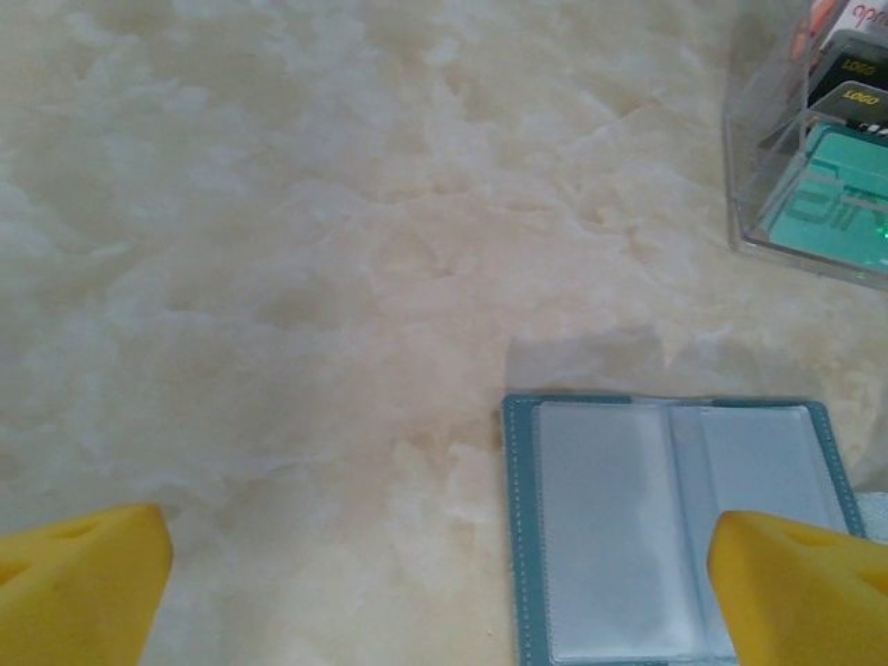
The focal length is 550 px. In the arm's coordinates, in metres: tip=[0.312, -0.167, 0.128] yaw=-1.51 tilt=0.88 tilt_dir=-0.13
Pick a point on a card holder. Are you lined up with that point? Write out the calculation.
Card holder: at (620, 482)
Going straight down, the gripper lands at: (367, 555)
Gap right in the image ≈ 0.098 m
Gap up in the image ≈ 0.028 m
Image right, in the arm's axes = (cos(yaw), sin(yaw)) = (cos(-1.51), sin(-1.51)) = (0.061, -0.998)
Image up, in the arm's axes = (-sin(yaw), cos(yaw)) = (0.998, 0.061)
Move = gap right × image right + gap up × image up = 0.098 × (0.061, -0.998) + 0.028 × (0.998, 0.061) = (0.034, -0.096) m
Goal = tip + move = (0.312, -0.167) + (0.034, -0.096) = (0.346, -0.263) m
Distance to move = √(0.034² + (-0.096)²) = 0.102 m
Lined up (within 0.02 m)? 0.102 ≥ 0.02, so no
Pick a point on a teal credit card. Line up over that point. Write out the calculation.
Teal credit card: at (830, 215)
Going straight down, the gripper lands at: (367, 555)
Gap right in the image ≈ 0.218 m
Gap up in the image ≈ 0.159 m
Image right, in the arm's axes = (cos(yaw), sin(yaw)) = (cos(-1.51), sin(-1.51)) = (0.061, -0.998)
Image up, in the arm's axes = (-sin(yaw), cos(yaw)) = (0.998, 0.061)
Move = gap right × image right + gap up × image up = 0.218 × (0.061, -0.998) + 0.159 × (0.998, 0.061) = (0.172, -0.208) m
Goal = tip + move = (0.312, -0.167) + (0.172, -0.208) = (0.484, -0.375) m
Distance to move = √(0.172² + (-0.208)²) = 0.270 m
Lined up before moving (within 0.02 m)? 0.270 ≥ 0.02, so no
